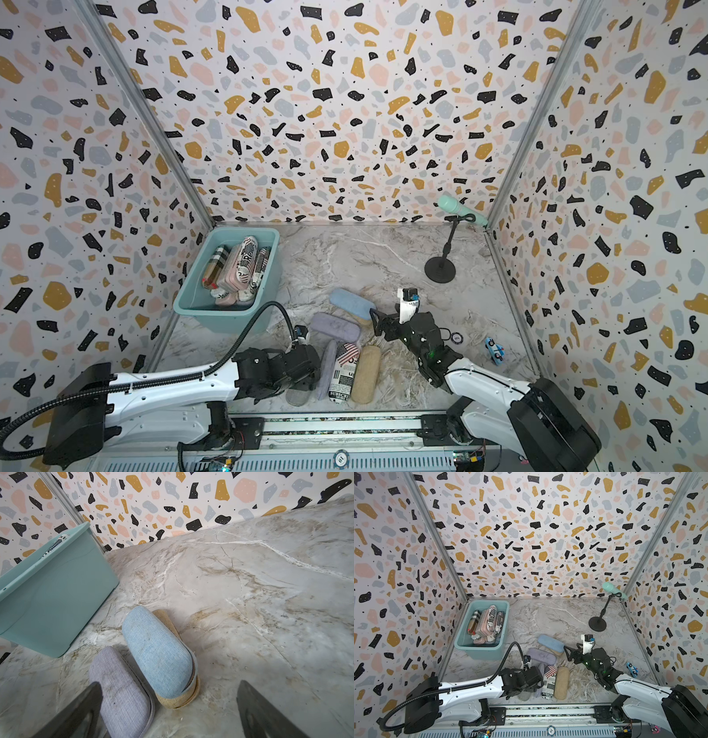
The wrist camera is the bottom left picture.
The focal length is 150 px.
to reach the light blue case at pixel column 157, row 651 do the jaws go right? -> no
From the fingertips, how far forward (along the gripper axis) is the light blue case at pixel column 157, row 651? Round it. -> 3 in
